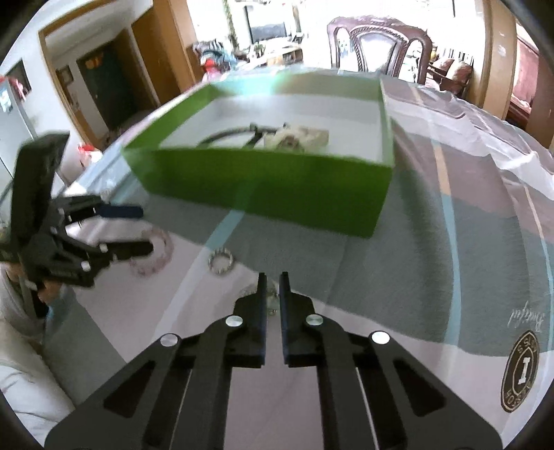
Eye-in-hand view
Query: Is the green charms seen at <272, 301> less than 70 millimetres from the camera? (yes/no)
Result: no
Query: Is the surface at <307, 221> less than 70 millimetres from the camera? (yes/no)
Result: no
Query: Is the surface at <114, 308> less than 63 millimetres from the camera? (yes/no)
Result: no
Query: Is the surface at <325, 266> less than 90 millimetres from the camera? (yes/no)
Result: no
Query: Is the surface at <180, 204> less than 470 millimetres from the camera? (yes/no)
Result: yes
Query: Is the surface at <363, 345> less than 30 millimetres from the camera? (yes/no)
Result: no
